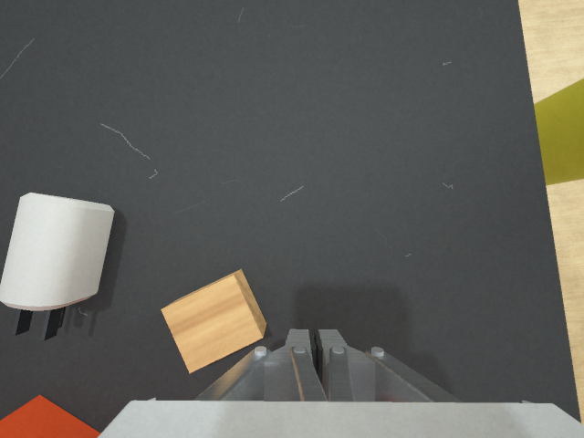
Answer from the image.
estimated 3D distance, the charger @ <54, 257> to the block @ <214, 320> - 71 millimeters
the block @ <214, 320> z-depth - 126 millimeters
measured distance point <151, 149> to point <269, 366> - 125 millimeters
